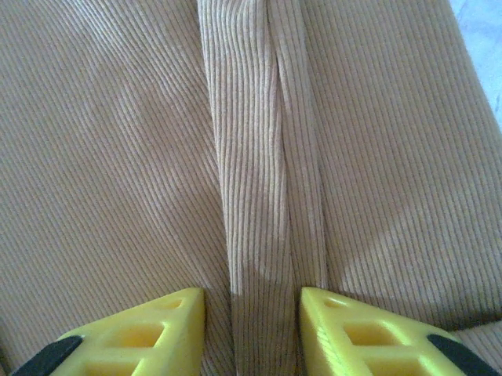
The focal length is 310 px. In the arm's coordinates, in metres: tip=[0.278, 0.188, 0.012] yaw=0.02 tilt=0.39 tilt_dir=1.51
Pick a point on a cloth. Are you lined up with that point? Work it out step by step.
Cloth: at (248, 150)
Going straight down, the gripper lands at: (252, 305)
Gap right in the picture ~ 0.000 m
Gap up in the picture ~ 0.046 m
Picture right, in the arm's axes = (cos(yaw), sin(yaw)) = (cos(0.02), sin(0.02)) = (1.000, 0.020)
Picture up, in the arm's axes = (-sin(yaw), cos(yaw)) = (-0.020, 1.000)
Move = gap right * picture right + gap up * picture up = 0.000 * (1.000, 0.020) + 0.046 * (-0.020, 1.000) = (-0.001, 0.046) m
New position = tip + move = (0.278, 0.188) + (-0.001, 0.046) = (0.277, 0.234) m
Length of the move = sqrt((-0.001)**2 + 0.046**2) = 0.046 m
Lined up (within 0.02 m)? 0.046 >= 0.02, so no
